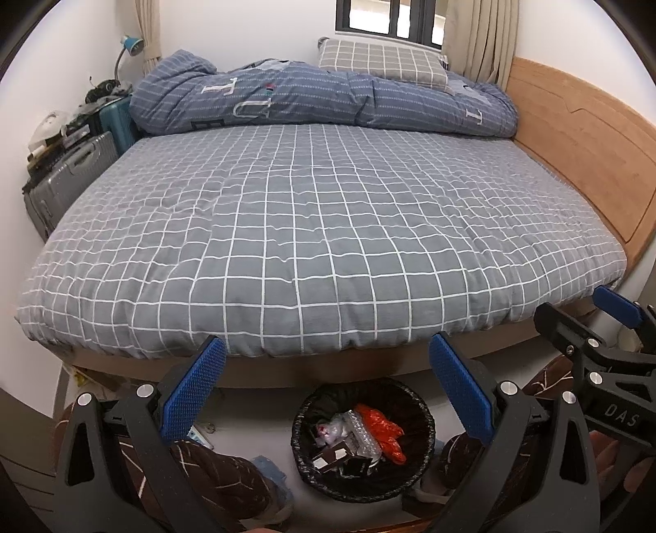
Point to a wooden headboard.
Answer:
[581,135]

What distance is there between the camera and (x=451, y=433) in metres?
0.59

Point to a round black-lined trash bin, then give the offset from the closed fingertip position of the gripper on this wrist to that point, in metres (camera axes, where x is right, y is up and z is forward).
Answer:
[426,414], offset (0.204, -0.259, 0.290)

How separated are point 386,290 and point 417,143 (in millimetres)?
725

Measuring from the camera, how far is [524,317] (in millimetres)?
347

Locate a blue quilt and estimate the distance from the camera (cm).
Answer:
(320, 98), 76.9 cm

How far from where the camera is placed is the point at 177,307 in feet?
0.92

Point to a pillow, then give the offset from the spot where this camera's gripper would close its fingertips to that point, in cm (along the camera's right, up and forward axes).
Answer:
[381,61], offset (25.1, 98.2, 71.1)

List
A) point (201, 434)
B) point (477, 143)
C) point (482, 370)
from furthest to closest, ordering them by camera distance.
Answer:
point (477, 143)
point (201, 434)
point (482, 370)

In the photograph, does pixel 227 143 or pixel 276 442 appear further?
pixel 227 143

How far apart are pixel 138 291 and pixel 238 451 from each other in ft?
1.81

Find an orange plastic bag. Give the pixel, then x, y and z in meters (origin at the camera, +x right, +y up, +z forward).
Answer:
(379, 430), at (0.123, -0.372, 0.490)

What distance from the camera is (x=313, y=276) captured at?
322 millimetres

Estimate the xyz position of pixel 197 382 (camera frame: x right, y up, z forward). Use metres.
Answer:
(-0.054, -0.047, 0.088)

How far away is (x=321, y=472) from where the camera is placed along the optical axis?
410 millimetres

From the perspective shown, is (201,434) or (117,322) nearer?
(117,322)

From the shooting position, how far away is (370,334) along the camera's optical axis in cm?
31.0

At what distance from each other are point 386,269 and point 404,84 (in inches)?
36.59

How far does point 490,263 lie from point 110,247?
2.193ft

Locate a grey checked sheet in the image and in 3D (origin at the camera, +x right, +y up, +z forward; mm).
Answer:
(328, 226), at (3, 70, 406)

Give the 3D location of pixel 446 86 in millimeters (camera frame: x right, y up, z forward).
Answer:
(534, 811, 807)

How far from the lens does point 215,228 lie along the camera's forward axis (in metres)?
0.37

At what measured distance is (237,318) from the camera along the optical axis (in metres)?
0.29
